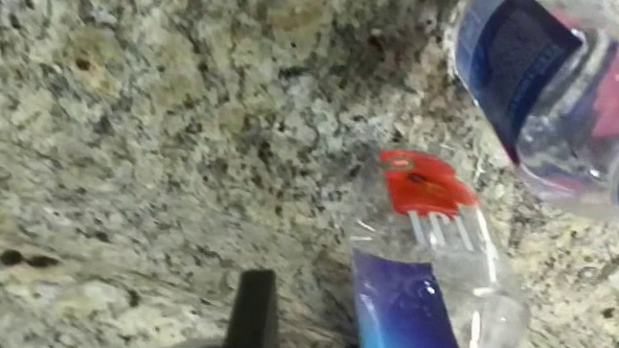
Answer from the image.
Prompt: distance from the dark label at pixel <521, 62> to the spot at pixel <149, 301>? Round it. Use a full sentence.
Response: The distance from the dark label at pixel <521, 62> to the spot at pixel <149, 301> is 17 cm.

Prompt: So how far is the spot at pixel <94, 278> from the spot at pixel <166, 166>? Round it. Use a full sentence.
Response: The distance from the spot at pixel <94, 278> to the spot at pixel <166, 166> is 10 cm.

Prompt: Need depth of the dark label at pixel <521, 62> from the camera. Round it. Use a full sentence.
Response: By my estimate, the dark label at pixel <521, 62> is 25 cm from the camera.

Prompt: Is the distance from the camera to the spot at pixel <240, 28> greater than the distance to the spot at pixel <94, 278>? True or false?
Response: True.

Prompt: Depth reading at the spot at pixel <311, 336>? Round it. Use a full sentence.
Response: Looking through the camera, the spot at pixel <311, 336> is about 32 cm away.

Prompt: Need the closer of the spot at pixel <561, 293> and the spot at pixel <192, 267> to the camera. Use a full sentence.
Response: When the spot at pixel <561, 293> and the spot at pixel <192, 267> are compared by distance to the camera, the closer is the spot at pixel <192, 267>.

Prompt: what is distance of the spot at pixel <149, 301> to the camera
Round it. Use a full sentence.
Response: From the lens, the spot at pixel <149, 301> is about 29 cm away.

